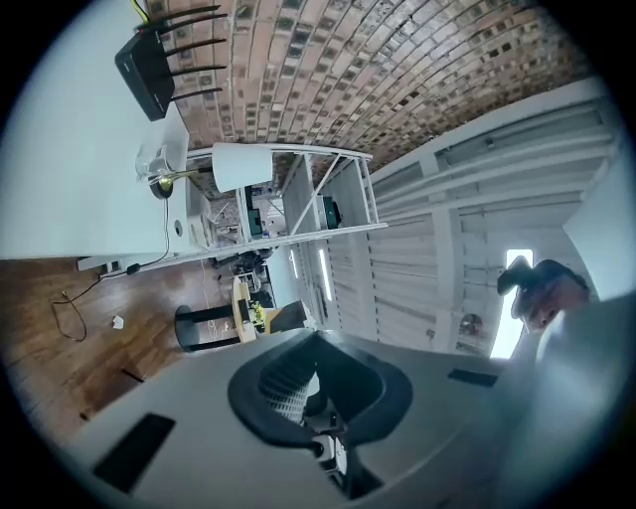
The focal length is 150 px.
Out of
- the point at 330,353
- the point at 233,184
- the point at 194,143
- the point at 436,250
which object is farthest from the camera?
the point at 436,250

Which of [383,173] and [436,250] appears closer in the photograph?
[436,250]

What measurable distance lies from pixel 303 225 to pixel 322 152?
625mm

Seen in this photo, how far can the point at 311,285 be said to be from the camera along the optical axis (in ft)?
18.05

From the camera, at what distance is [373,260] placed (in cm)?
321.9

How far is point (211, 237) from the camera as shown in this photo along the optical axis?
3.589 feet

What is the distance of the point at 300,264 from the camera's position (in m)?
5.88

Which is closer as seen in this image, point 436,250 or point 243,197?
point 243,197

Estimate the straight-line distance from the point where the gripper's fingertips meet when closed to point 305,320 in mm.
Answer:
104

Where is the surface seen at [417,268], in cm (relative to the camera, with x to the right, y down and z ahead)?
(167.7, 29.2, 219.6)

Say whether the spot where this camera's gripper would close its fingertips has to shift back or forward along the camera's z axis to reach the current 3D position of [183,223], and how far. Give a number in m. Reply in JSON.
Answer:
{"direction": "forward", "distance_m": 0.484}

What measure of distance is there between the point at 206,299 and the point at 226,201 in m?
2.04

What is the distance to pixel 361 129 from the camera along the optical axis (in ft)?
3.04

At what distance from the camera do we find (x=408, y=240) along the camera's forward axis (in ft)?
7.52

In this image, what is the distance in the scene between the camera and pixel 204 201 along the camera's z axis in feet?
4.63

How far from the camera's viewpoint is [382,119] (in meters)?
0.81

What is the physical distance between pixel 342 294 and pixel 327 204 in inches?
150.01

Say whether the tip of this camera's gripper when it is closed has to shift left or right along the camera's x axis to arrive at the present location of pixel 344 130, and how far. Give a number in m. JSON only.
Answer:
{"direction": "right", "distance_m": 0.202}

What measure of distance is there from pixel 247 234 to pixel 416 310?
9.341ft

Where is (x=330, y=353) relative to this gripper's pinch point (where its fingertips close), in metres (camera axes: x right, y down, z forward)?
(0.001, 0.012, -0.025)

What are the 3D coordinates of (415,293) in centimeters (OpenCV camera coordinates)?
(172.4, 73.6, 227.2)

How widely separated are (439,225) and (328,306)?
4411 mm

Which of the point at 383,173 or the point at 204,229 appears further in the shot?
the point at 383,173

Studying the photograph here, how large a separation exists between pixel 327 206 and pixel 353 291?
320.3cm

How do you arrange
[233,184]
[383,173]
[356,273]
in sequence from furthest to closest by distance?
[356,273] → [383,173] → [233,184]

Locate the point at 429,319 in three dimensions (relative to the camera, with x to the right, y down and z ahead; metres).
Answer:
(1.889, 1.138, 2.025)

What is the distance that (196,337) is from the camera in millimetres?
1728
